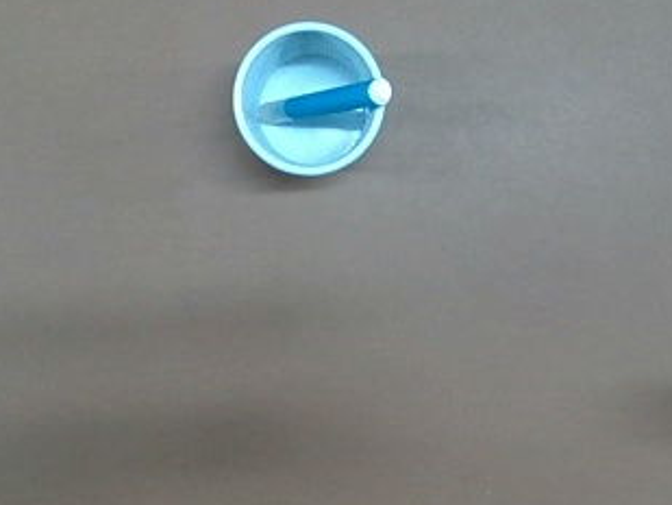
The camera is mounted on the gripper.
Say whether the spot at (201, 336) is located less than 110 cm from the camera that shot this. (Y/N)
Y
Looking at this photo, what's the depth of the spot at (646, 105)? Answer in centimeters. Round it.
59 cm
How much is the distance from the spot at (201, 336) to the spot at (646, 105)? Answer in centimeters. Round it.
36 cm
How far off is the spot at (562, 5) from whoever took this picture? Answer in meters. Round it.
0.59 m
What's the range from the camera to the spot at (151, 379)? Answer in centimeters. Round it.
61 cm
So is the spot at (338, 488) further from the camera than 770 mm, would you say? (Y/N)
N
